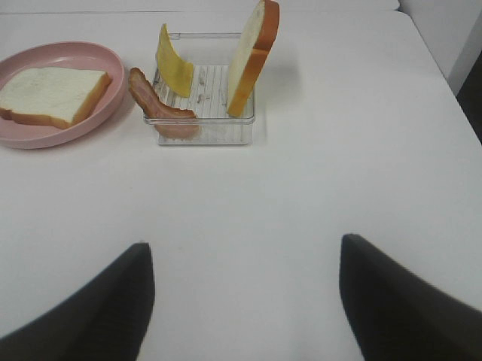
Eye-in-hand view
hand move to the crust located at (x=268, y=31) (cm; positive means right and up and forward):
3.5, 6.3, 31.9
